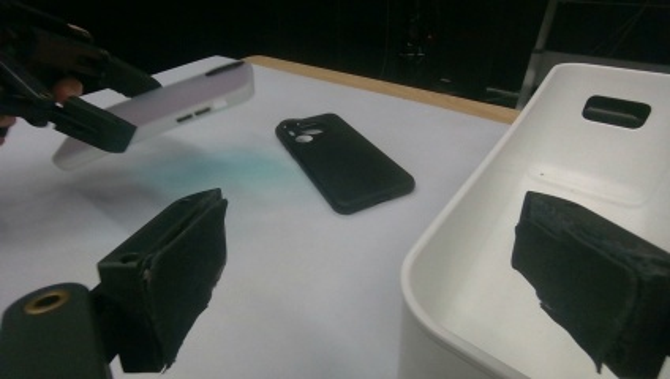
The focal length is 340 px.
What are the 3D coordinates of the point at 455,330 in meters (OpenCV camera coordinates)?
(0.067, 0.078, 0.189)

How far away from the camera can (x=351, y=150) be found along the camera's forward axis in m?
0.33

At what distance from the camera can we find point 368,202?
0.902 feet

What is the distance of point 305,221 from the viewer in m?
0.27

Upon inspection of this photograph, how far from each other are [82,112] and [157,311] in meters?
0.19

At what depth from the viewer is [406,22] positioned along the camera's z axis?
185.0 centimetres

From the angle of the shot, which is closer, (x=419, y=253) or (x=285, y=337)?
(x=419, y=253)

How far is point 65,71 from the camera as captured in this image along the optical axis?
256 mm

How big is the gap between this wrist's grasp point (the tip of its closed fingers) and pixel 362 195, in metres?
0.16

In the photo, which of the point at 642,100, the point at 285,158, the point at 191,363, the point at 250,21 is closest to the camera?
the point at 191,363

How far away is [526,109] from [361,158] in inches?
5.90

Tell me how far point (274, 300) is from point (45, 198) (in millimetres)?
244

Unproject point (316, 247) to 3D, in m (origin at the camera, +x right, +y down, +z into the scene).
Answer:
(-0.012, 0.041, 0.244)

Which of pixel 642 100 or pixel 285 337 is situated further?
pixel 642 100

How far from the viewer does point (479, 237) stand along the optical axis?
0.22 metres

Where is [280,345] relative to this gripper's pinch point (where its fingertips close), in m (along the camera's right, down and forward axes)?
(-0.038, 0.078, 0.074)

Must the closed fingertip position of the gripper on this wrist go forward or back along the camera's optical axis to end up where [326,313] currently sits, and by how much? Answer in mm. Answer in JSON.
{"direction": "forward", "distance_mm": 89}

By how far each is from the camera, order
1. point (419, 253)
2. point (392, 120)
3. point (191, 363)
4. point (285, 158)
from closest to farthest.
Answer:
point (419, 253), point (191, 363), point (285, 158), point (392, 120)

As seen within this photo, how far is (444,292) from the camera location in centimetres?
17.9

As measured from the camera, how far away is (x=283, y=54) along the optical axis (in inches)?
62.91

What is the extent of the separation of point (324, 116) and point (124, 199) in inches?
8.65

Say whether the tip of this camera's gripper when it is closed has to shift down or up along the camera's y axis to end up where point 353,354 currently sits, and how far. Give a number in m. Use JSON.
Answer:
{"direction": "down", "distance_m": 0.081}

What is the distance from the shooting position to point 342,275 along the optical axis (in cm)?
22.3

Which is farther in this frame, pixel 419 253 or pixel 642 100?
pixel 642 100

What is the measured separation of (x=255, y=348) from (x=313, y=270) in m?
0.06

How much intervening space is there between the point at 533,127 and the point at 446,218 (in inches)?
6.50

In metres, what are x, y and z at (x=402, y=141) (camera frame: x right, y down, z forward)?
(0.072, -0.050, 0.365)
